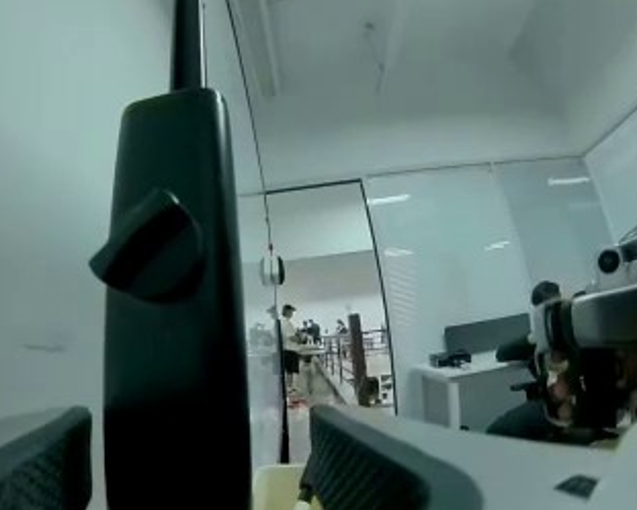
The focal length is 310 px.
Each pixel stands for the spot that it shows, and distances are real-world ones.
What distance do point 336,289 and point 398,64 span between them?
232.1cm

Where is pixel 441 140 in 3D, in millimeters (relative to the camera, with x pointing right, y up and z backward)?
(1173, 1038, -2891)

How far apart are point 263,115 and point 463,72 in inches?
85.65

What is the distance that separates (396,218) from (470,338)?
1170 millimetres

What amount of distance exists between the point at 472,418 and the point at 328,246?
1.800 meters

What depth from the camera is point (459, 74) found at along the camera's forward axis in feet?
10.063

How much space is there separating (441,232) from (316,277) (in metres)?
1.110

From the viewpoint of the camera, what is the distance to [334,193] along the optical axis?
2.682 meters

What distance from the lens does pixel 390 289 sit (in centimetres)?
251.9

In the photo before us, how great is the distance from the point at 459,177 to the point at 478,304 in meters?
1.089

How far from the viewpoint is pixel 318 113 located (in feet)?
9.202

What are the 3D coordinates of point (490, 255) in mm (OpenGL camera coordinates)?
(1501, 2, -2737)

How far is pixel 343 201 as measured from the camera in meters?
2.677

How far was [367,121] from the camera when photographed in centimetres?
284.5

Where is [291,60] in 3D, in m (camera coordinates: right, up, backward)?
(-0.147, 1.775, -2.609)

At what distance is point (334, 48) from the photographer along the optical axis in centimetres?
261.8

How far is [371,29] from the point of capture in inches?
99.72

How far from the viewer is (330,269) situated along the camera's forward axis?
276.2cm
